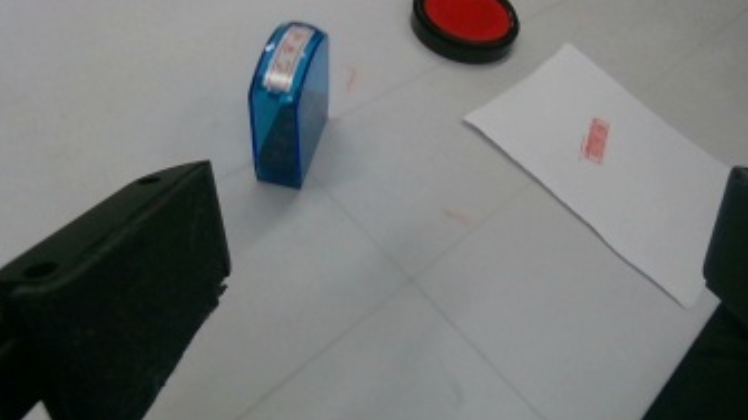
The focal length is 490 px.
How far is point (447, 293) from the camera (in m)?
0.212
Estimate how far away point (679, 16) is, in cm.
37.8
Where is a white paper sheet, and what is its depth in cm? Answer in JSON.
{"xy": [617, 168], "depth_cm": 27.4}
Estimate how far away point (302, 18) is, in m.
0.288
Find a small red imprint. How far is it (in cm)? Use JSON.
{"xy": [595, 139], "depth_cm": 28.3}
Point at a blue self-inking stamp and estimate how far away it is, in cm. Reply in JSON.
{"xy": [289, 101], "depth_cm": 18.2}
